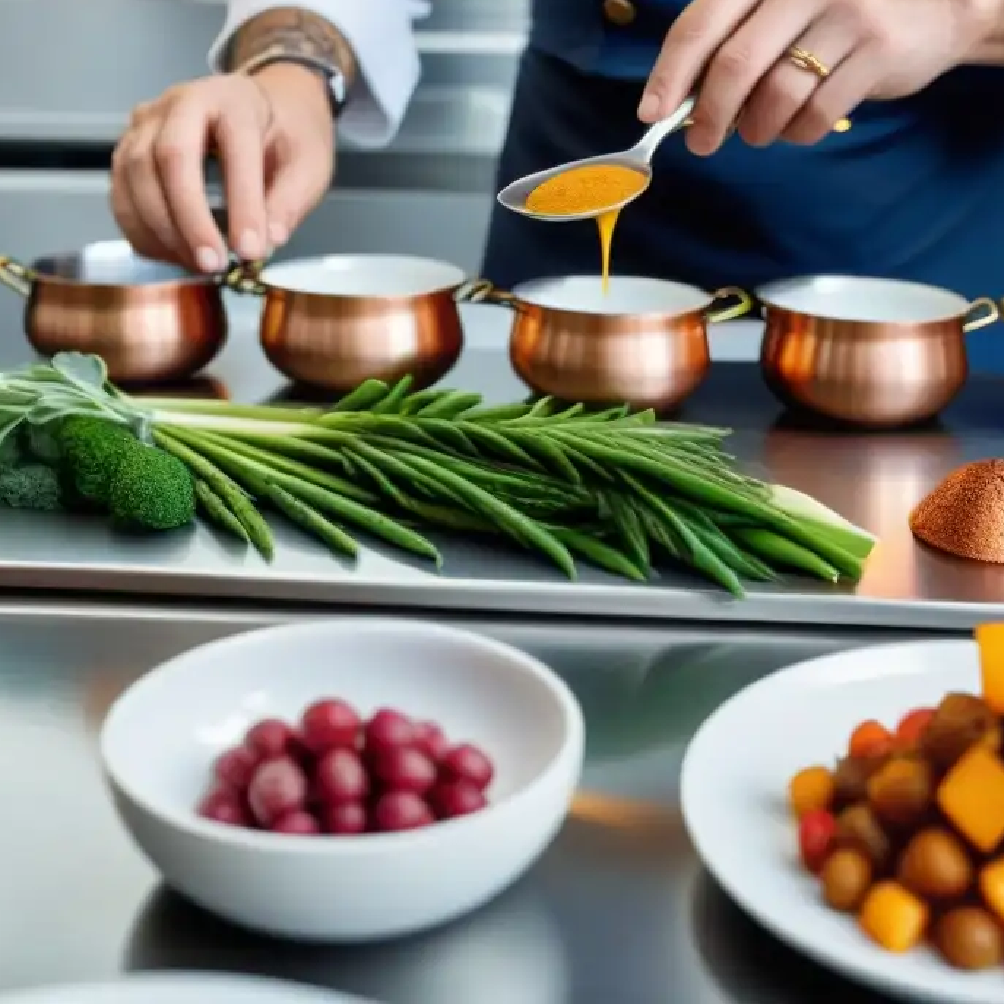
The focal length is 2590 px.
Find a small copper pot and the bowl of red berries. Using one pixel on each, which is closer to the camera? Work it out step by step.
Small copper pot: at (614, 335), depth: about 132.0 cm
Bowl of red berries: at (344, 775), depth: about 89.5 cm
Compare the depths: 89.5 < 132.0
Closer: bowl of red berries
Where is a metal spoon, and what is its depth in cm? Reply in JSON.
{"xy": [614, 158], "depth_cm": 131.8}
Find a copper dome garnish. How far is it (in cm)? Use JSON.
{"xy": [994, 516], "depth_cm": 117.2}
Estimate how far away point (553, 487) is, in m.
1.180
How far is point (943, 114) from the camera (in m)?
1.579
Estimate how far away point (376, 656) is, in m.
1.001
